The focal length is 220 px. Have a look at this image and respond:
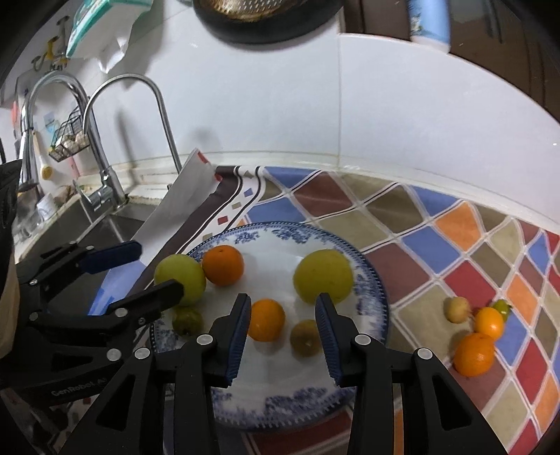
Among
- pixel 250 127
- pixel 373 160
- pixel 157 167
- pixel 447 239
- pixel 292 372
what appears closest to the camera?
pixel 292 372

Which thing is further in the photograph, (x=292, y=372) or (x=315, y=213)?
(x=315, y=213)

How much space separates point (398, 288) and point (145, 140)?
0.551 meters

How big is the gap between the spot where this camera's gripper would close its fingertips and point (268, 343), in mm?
59

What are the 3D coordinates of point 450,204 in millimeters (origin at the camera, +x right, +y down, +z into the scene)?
(240, -53, 237)

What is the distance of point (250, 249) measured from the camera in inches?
9.49

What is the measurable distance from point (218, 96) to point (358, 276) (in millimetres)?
332

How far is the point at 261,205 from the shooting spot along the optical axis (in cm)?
31.7

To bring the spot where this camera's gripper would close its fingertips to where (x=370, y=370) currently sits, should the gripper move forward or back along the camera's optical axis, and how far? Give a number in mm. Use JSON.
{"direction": "back", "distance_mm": 70}

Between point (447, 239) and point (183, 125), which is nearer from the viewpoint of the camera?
point (447, 239)

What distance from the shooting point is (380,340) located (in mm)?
144

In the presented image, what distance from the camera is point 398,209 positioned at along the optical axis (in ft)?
0.889

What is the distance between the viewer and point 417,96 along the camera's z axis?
0.192 metres

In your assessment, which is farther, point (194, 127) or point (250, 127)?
point (194, 127)

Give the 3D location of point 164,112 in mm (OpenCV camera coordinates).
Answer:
(-163, -176, 224)

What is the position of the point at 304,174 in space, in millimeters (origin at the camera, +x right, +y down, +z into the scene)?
(31, -97, 300)

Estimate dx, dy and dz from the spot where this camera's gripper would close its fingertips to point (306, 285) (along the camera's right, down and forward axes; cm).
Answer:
(1.7, -0.2, 3.7)

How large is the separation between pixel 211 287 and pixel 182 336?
0.203 ft

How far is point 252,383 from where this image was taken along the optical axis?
136 mm

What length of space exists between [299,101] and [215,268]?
0.808 ft

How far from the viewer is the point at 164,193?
0.401 m

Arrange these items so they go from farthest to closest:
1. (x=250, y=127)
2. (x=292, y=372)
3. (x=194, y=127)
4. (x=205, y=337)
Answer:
(x=194, y=127) → (x=250, y=127) → (x=292, y=372) → (x=205, y=337)

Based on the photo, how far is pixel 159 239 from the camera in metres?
0.274

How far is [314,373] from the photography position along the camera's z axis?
0.137 m

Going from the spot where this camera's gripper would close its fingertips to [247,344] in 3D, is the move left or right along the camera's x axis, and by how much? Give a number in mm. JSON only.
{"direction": "left", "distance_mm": 30}

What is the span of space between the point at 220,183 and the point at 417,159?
323mm

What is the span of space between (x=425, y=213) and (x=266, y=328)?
0.263m
